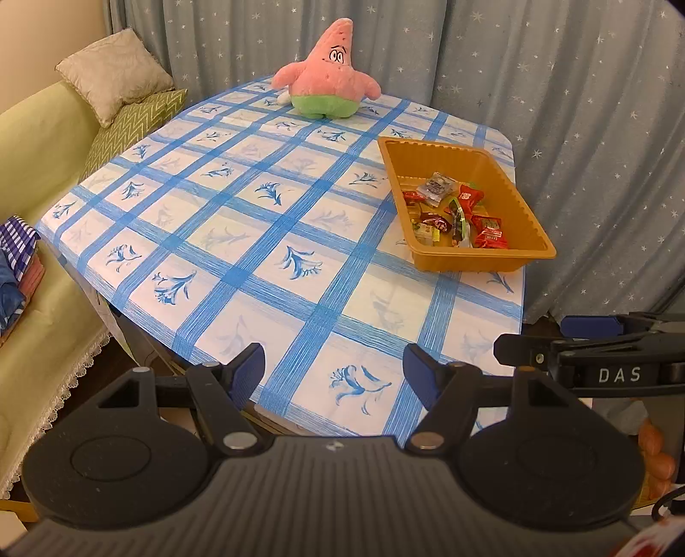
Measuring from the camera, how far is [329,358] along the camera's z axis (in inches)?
12.33

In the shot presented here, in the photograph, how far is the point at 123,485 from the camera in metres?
0.040

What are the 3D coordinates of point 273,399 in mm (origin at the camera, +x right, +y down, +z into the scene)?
(-57, 121, 281)

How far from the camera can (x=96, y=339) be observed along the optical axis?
0.901 meters

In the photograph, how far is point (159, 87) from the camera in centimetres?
110.3

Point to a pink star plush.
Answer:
(328, 82)

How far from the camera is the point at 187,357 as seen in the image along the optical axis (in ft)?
1.007

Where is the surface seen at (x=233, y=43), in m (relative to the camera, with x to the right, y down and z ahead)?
(-0.380, -0.860, 0.942)

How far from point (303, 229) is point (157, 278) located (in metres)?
0.207

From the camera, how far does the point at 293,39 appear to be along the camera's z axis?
0.860 meters

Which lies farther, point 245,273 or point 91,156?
point 91,156

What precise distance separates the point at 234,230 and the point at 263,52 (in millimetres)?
905

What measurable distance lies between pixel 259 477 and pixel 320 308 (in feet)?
0.998

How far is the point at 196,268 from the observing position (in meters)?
0.377

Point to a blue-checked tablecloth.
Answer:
[257, 223]

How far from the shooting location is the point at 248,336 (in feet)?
1.058

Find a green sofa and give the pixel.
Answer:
(39, 172)

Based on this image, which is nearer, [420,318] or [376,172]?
[420,318]

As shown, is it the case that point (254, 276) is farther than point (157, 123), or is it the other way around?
point (157, 123)

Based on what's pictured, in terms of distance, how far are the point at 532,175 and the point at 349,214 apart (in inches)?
31.63

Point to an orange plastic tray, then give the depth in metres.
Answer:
(508, 213), 0.443 metres
